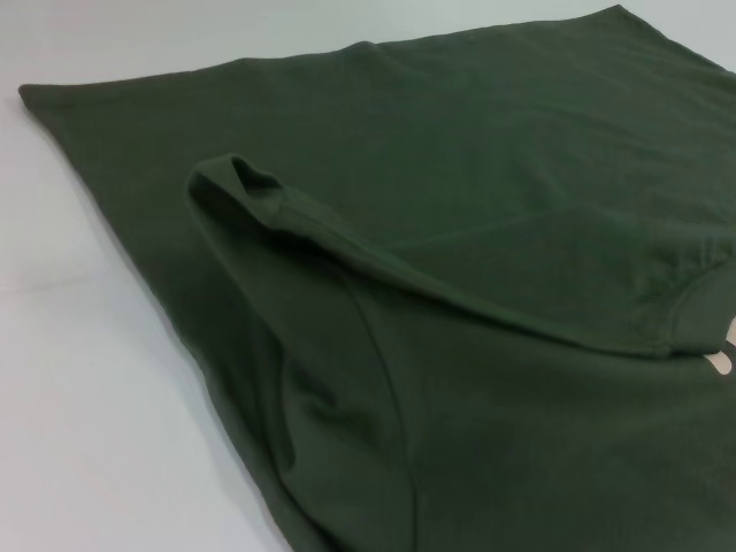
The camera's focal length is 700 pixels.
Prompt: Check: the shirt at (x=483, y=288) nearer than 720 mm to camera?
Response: yes

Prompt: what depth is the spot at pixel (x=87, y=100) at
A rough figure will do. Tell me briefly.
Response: About 404 mm.

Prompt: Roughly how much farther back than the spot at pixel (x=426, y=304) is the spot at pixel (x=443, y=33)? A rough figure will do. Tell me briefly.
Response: By about 251 mm.

